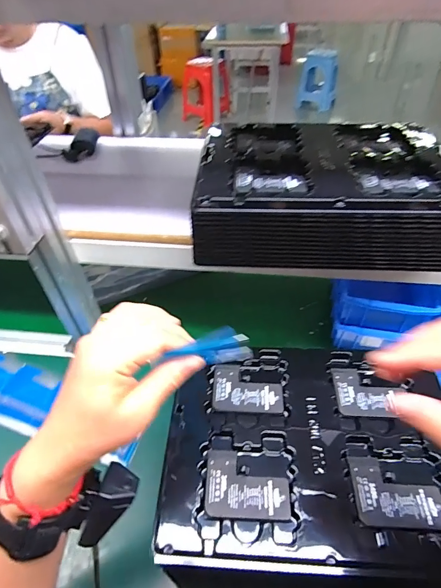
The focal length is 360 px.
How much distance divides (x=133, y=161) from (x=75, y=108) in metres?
0.581

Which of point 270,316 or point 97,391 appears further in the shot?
point 270,316

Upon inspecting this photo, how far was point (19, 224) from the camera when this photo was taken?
1.211ft

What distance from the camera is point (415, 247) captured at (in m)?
0.397

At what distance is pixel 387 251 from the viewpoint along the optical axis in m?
0.411

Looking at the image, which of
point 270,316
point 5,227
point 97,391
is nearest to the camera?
point 97,391

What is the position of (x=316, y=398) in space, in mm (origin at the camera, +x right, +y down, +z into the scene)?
(103, 112, 381)

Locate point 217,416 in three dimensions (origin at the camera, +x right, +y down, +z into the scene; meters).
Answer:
(-0.004, 0.130, 0.375)

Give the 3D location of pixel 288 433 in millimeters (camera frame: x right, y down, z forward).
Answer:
(68, 140, 356)

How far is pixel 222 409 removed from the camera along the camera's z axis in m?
0.380

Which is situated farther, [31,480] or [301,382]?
[301,382]

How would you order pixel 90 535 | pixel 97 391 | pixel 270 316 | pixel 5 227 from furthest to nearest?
pixel 270 316 > pixel 5 227 > pixel 90 535 > pixel 97 391

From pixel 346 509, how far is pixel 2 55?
1.243 m

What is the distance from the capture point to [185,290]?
70.2 centimetres

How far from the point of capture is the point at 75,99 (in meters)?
1.048

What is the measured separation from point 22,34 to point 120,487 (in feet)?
3.763

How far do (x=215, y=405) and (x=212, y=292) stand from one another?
1.119 ft

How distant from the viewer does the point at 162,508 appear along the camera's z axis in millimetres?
314

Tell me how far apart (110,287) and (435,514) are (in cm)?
57.3

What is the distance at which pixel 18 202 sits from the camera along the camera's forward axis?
0.367m

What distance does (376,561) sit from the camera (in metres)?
0.287

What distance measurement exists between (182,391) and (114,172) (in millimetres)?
427

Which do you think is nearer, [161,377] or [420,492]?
[161,377]
